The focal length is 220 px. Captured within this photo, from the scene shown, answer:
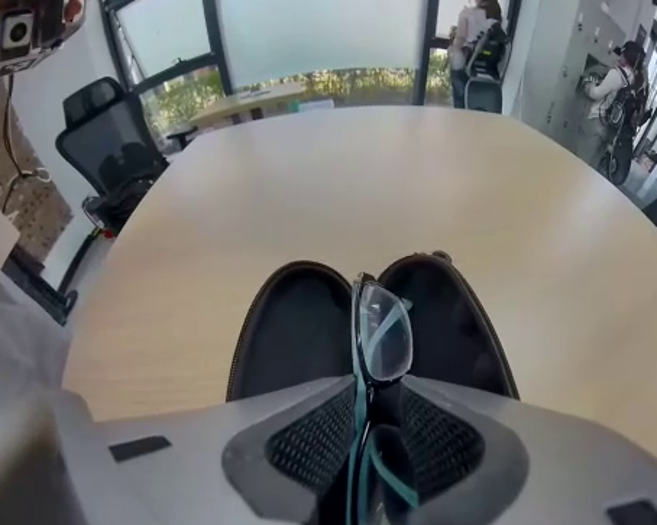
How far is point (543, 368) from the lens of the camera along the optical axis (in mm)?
98

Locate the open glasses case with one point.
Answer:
[287,329]

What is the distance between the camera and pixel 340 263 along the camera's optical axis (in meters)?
0.19

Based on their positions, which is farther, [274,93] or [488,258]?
[274,93]

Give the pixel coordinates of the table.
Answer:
[526,216]

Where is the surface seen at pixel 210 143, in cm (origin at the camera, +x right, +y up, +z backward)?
(-28.7, 27.4, -47.2)

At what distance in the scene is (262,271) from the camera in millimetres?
199

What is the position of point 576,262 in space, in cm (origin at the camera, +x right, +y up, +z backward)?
(26.5, 0.3, -14.1)

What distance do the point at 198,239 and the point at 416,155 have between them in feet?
1.07

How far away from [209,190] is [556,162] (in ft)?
2.16

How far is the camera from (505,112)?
58.06 inches

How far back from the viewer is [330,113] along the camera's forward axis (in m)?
0.50

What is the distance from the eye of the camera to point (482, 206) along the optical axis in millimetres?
214

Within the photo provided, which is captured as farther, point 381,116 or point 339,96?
point 339,96

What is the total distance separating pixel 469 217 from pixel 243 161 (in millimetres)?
366

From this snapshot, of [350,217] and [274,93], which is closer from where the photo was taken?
[350,217]

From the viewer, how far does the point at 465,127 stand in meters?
0.39

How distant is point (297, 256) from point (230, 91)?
2.07 meters

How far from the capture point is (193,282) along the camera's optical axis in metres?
0.21
